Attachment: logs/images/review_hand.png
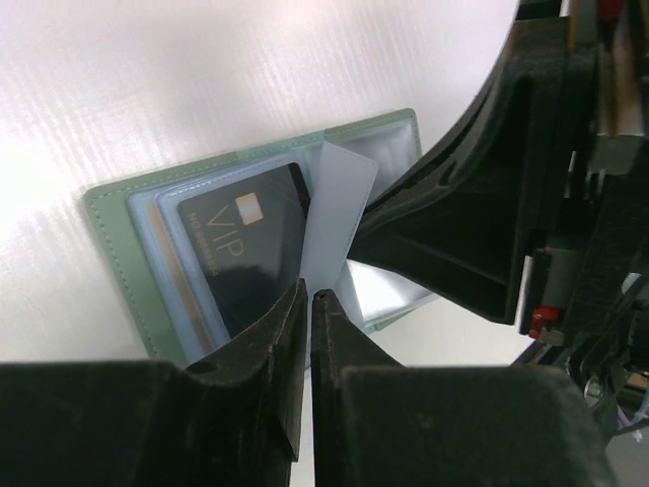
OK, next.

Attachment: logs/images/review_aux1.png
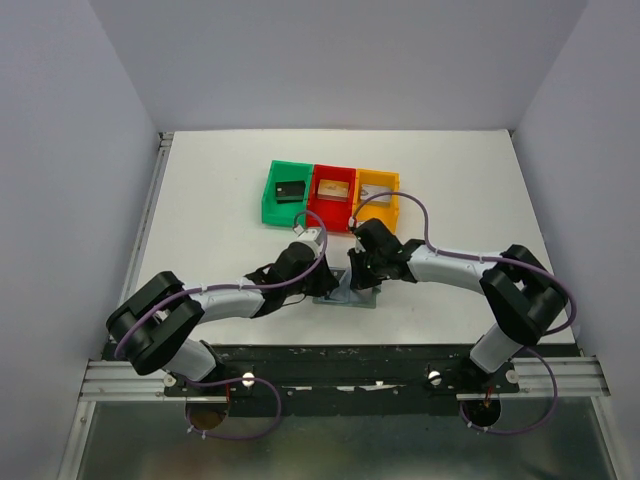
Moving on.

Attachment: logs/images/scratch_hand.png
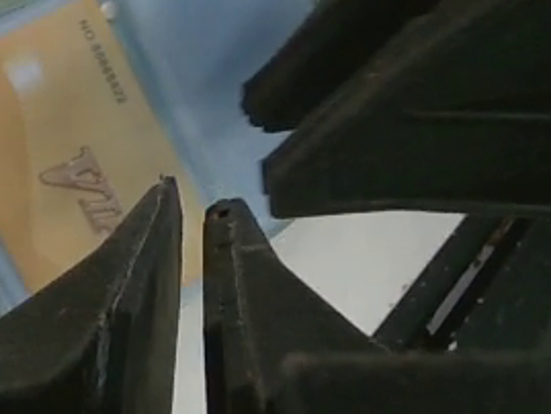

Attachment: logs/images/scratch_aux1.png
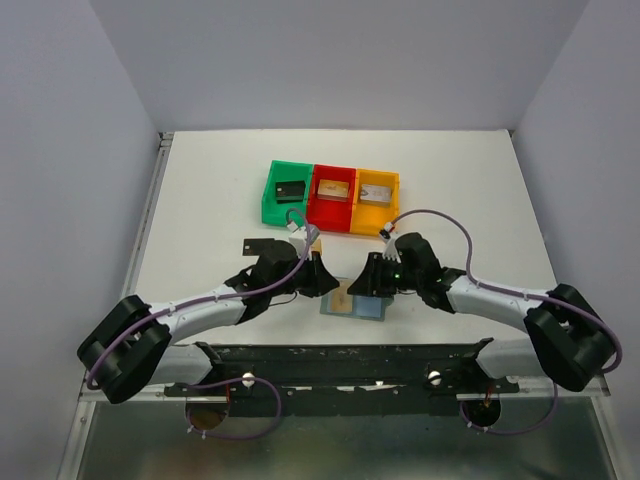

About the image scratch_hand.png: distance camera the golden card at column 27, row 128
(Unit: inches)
8.0 inches.
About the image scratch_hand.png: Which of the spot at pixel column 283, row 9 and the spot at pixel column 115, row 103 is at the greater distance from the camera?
The spot at pixel column 283, row 9.
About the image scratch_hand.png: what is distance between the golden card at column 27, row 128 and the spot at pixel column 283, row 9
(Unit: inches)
3.8 inches.
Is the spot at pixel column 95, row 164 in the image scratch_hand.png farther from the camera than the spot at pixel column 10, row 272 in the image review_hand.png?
Yes.
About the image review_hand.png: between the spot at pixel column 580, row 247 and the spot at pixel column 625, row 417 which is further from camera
The spot at pixel column 625, row 417.
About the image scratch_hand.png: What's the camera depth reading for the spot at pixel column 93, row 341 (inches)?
3.2 inches.
